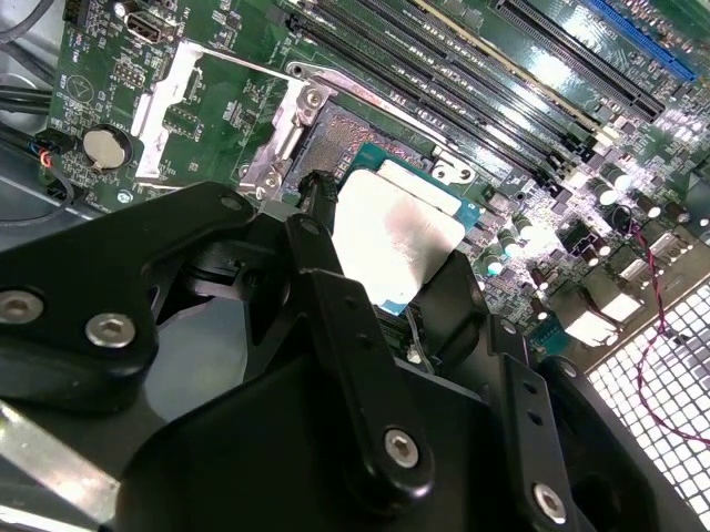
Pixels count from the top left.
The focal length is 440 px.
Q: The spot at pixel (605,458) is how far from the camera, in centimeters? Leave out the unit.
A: 9.3
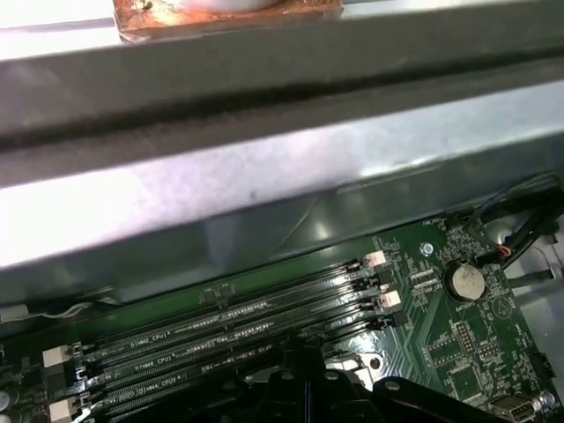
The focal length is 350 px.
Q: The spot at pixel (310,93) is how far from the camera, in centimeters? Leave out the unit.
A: 3.6
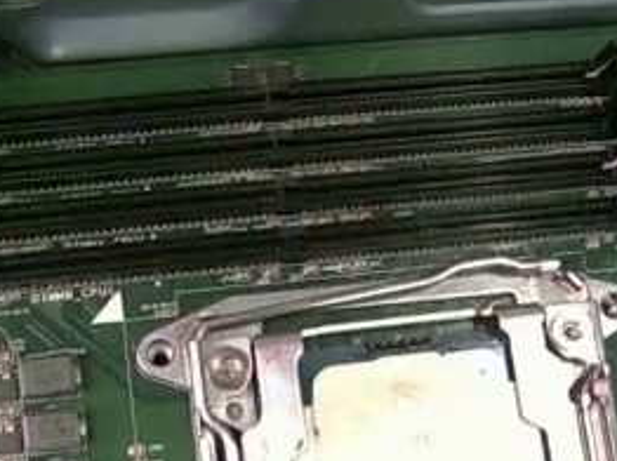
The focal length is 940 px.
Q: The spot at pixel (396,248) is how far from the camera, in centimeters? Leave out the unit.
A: 19.6
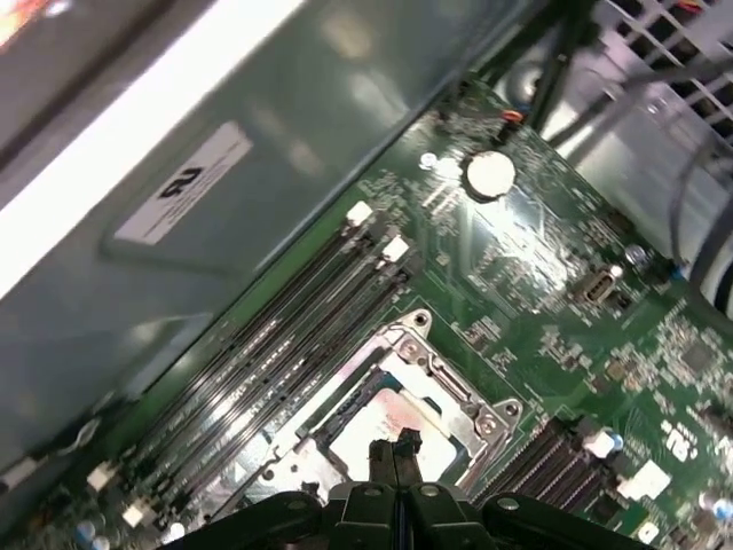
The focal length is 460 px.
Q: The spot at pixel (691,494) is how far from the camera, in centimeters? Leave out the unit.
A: 19.9
